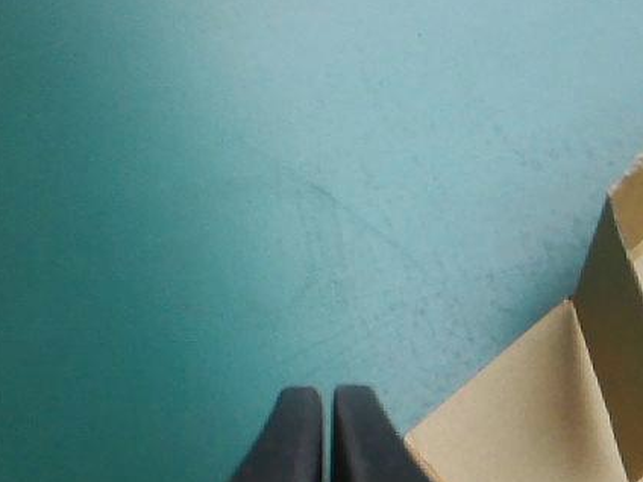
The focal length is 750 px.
1. How far from the camera would you say the spot at pixel (108, 49) is? Answer in a sentence.
Its depth is about 41.5 cm.
2. Check whether the distance from the camera to the spot at pixel (105, 112) is below 53 cm. Return a boolean.
true
3. Please verify whether the lens is less than 90 cm from the spot at pixel (178, 256). Return a boolean.
true
4. How far is the spot at pixel (61, 422) from where the picture was taken? Answer in a sentence.
That's 33.9 cm.
5. What distance is there between the spot at pixel (461, 234) and the spot at pixel (178, 256)? Answer in a sentence.
That's roughly 14.0 cm.
